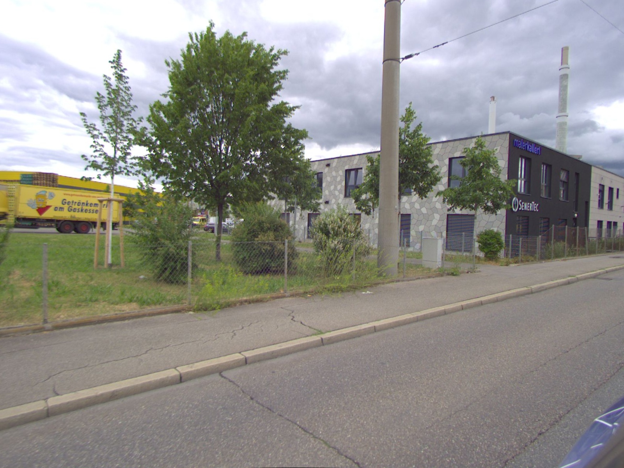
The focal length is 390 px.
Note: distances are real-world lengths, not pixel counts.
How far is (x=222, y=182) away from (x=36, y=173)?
50203 mm

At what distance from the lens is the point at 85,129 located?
30.1 feet

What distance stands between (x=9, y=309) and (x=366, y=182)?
1065 centimetres

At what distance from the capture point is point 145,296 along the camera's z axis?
23.8 ft

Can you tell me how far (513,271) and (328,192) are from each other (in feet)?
79.8

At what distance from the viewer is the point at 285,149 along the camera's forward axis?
14.7 metres

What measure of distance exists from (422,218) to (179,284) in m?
23.5

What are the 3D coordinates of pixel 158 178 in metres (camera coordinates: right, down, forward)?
(-5.72, -1.99, 14.18)

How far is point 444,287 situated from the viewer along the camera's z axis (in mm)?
9322

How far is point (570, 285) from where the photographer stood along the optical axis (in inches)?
449

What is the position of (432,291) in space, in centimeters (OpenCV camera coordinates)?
(261, 121, 856)

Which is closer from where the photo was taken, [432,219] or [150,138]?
[150,138]

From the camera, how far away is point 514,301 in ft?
28.0

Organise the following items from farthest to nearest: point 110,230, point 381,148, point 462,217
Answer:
point 462,217, point 381,148, point 110,230

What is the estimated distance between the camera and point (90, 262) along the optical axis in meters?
10.6

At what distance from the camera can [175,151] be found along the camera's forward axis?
502 inches

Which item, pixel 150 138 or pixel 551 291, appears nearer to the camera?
pixel 551 291

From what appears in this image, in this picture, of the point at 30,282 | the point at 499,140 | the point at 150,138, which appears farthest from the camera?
the point at 499,140

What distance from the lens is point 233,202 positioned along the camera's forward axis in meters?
14.9

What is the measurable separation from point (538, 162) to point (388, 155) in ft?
68.3

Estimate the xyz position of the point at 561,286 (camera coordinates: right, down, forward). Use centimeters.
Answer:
(695, 142, 1110)

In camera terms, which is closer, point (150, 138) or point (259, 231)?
point (259, 231)

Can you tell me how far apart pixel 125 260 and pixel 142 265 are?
374cm
